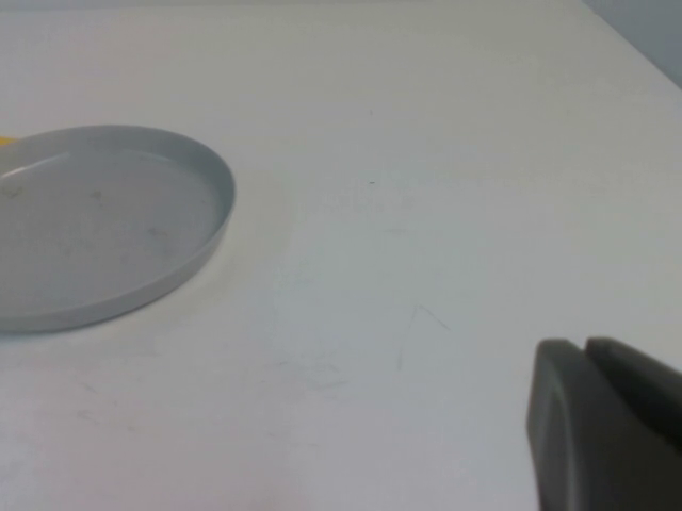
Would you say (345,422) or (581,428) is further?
(345,422)

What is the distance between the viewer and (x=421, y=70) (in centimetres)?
60.4

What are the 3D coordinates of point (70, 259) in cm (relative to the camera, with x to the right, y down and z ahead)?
(-15.2, -0.6, 36.8)

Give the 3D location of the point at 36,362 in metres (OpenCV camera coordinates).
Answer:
(-0.142, 0.044, 0.307)

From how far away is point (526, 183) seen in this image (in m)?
0.44

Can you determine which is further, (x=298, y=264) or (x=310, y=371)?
(x=298, y=264)

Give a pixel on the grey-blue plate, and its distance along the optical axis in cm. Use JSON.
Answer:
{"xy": [129, 299], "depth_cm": 32.8}

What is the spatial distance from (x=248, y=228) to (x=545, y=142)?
0.24 meters

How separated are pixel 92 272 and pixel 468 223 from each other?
0.737 feet

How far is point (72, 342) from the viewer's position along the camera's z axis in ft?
1.04

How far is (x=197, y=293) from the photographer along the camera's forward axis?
0.35 meters

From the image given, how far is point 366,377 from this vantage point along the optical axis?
0.994ft

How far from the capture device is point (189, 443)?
0.27m

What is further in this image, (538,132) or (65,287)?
(538,132)

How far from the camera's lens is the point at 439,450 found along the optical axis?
0.27m

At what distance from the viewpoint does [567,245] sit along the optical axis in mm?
388

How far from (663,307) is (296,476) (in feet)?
0.71

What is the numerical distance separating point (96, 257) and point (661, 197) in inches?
14.11
